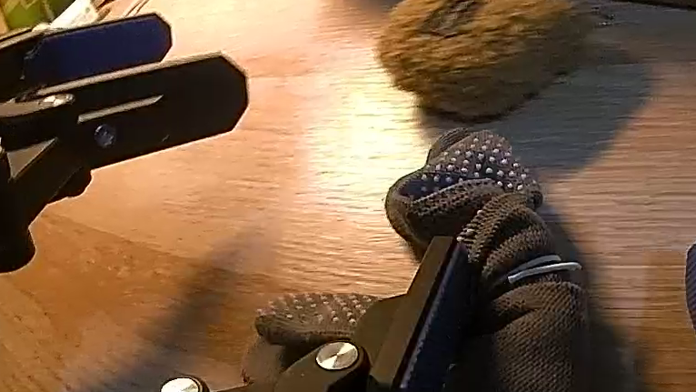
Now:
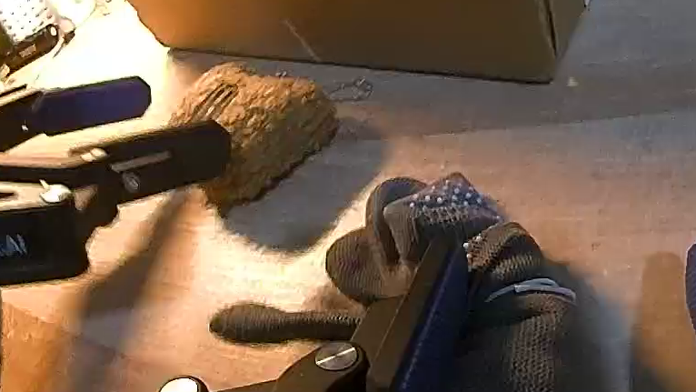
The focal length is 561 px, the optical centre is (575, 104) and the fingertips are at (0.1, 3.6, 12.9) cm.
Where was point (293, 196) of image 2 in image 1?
[549, 114]
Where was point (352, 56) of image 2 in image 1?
out of view
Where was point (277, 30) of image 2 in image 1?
out of view
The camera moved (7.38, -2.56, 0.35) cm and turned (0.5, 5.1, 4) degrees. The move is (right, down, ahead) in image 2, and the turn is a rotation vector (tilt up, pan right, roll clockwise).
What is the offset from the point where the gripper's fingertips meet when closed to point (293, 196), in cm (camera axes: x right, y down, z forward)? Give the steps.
Match in image 1: (549, 114)
Lens distortion: too large to triangulate
Depth by eye ≈ 17.8 cm
Right of the camera ≈ -9.9 cm
Down from the camera ≈ 3.2 cm
From the fingertips = (right, down, depth) - fingertips = (-9.9, 3.2, 17.8) - (0.1, 3.6, 12.9) = (-10.0, -0.4, 4.9) cm
If I closed now, would that point be between the fingertips? no
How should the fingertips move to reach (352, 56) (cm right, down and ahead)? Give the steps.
Match in image 1: out of view, so can't triangulate
Depth by eye ≈ 21.4 cm
Right of the camera ≈ -9.0 cm
Down from the camera ≈ -1.9 cm
From the fingertips = (right, down, depth) - fingertips = (-9.0, -1.9, 21.4) - (0.1, 3.6, 12.9) = (-9.1, -5.5, 8.5) cm
If I closed now, would that point be between the fingertips? no
